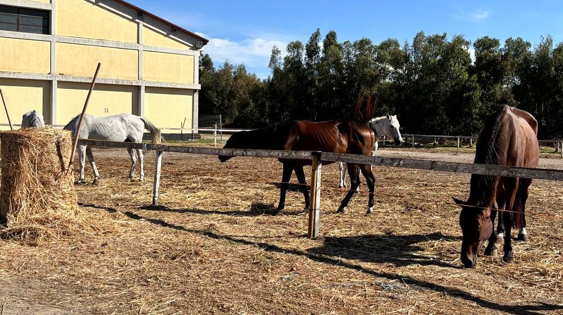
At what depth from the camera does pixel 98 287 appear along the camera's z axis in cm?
400

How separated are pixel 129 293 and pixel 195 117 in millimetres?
28797

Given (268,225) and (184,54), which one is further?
(184,54)

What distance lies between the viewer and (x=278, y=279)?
4.23 metres

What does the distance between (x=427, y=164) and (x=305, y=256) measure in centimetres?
174

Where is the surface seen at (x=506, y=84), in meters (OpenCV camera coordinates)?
(21.16, -6.84, 41.72)

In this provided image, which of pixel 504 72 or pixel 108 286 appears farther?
pixel 504 72

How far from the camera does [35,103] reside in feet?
87.6

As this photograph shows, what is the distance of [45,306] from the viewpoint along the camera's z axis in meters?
3.54

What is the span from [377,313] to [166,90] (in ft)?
94.6

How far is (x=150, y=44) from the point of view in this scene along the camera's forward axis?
2941cm

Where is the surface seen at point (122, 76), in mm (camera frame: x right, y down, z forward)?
(-10280, -5258, 28734)

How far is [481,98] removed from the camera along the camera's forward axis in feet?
105

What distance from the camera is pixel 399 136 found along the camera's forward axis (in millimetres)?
12492

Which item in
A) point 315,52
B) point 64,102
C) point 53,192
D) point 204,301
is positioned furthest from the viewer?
point 315,52

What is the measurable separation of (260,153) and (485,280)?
346 cm

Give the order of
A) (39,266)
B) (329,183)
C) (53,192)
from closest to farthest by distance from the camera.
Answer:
1. (39,266)
2. (53,192)
3. (329,183)

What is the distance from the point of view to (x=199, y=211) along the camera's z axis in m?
7.61

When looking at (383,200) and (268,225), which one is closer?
(268,225)

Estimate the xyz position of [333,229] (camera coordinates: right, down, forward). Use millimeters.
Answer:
(752, 1036, 6418)

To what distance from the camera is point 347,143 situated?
8289mm

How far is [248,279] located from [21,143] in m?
3.69

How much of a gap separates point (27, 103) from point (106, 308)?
2715cm
